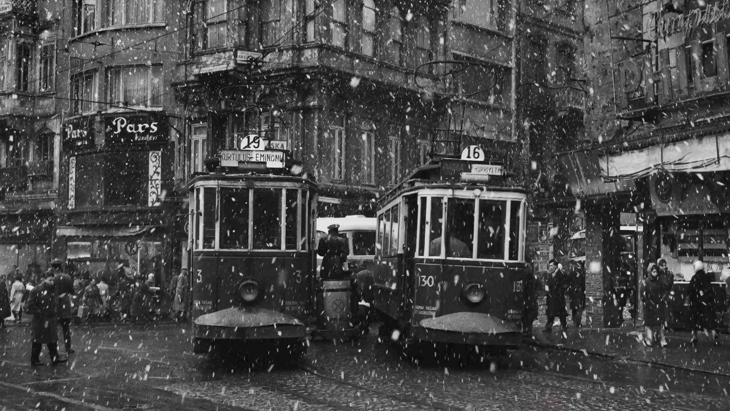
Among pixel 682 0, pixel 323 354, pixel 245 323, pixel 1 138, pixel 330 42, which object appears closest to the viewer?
pixel 245 323

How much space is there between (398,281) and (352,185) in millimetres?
16976

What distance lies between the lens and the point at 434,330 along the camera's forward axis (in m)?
13.6

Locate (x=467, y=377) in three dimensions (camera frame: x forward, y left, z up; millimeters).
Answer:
(13216, -1513, -2519)

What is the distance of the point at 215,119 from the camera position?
33569 millimetres

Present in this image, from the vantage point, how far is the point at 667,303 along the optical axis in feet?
63.6

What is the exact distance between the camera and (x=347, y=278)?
16640 millimetres

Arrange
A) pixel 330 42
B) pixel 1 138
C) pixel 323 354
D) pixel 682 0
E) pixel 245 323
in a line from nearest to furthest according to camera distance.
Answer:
pixel 245 323
pixel 323 354
pixel 682 0
pixel 330 42
pixel 1 138

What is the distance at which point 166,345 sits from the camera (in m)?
18.2

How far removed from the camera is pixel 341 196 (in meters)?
31.6

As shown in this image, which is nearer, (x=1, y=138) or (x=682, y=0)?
(x=682, y=0)

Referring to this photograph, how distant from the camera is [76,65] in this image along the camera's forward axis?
36.5 m

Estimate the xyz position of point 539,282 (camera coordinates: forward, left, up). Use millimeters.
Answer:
(20417, -3967, -1744)

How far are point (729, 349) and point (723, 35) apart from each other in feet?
20.5

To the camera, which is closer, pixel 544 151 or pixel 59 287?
pixel 59 287

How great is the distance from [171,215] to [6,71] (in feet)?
38.4

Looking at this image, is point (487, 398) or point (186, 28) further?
point (186, 28)

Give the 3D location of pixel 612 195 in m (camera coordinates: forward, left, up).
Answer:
(21.73, -5.99, 0.25)

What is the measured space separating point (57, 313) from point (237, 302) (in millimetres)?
3421

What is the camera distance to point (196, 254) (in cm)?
1406

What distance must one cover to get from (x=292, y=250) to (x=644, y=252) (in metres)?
11.2

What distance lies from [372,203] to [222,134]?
624 cm

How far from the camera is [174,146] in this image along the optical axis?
34539 millimetres
